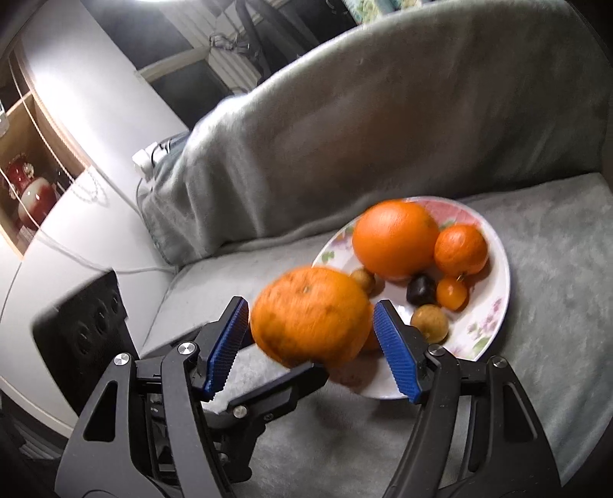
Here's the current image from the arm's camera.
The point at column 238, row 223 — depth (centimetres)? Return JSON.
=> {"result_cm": 38.1}
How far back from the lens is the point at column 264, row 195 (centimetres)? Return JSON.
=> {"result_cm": 29.1}
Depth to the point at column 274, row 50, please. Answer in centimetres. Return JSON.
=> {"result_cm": 77.1}
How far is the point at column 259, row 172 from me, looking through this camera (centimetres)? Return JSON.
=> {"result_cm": 25.9}
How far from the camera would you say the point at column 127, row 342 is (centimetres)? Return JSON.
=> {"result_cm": 11.8}
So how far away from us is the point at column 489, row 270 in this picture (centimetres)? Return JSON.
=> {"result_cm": 13.0}
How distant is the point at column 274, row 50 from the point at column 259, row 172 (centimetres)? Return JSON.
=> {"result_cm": 91.8}
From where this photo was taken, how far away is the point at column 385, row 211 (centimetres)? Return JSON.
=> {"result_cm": 17.0}
